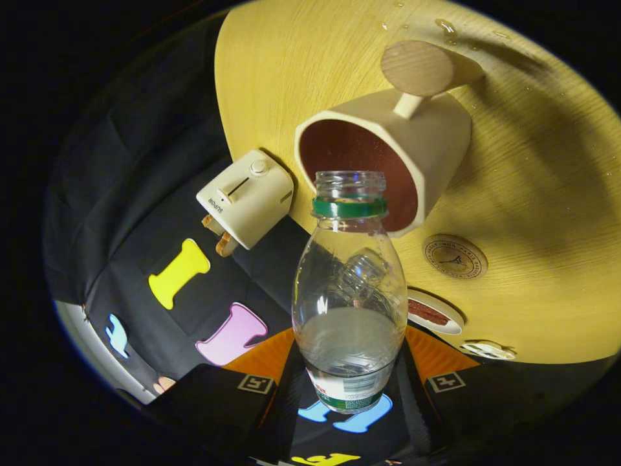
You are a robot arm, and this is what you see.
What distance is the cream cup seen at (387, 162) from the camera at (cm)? 15 cm
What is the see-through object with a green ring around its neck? It is a clear plastic bottle with some liquid in it.
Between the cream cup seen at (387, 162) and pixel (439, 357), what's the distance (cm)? 16 cm
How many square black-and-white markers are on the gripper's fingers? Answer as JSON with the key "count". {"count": 2}
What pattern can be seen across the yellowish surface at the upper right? Light wood grain
